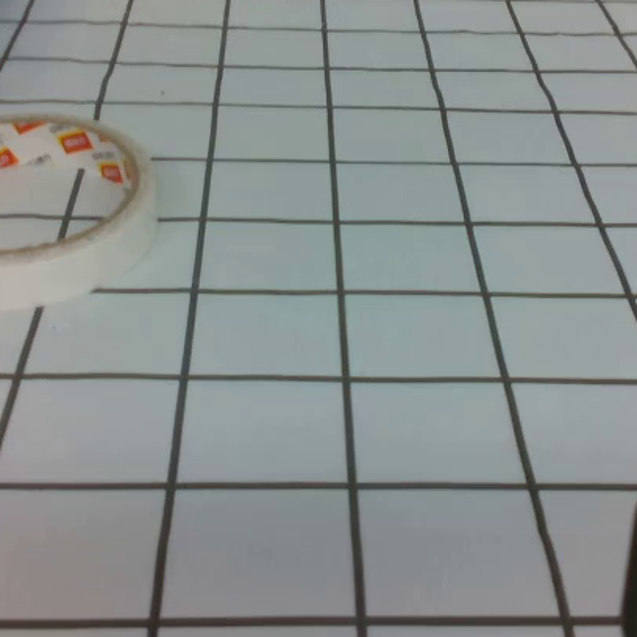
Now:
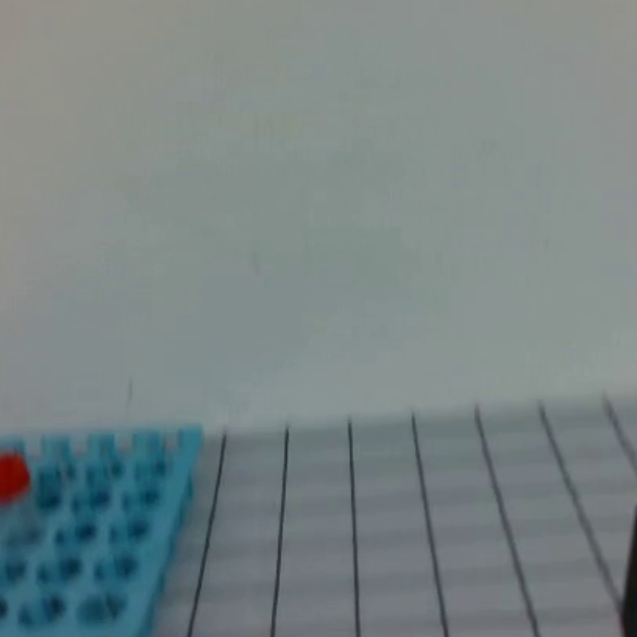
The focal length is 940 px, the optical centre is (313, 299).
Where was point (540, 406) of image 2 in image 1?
out of view
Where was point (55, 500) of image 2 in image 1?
out of view
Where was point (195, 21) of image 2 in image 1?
out of view
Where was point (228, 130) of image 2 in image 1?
out of view
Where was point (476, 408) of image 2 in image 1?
out of view
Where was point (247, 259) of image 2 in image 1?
out of view
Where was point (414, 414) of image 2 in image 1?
out of view
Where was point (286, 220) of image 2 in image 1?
out of view
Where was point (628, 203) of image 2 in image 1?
out of view
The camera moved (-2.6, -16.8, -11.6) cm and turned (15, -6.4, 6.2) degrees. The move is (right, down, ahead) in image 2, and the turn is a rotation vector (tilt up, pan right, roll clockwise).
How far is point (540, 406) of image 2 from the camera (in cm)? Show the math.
Match in image 1: out of view, so can't triangulate
Depth ~ 74.3 cm
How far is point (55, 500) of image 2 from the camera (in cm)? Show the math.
Match in image 1: out of view, so can't triangulate
Depth ~ 66.5 cm
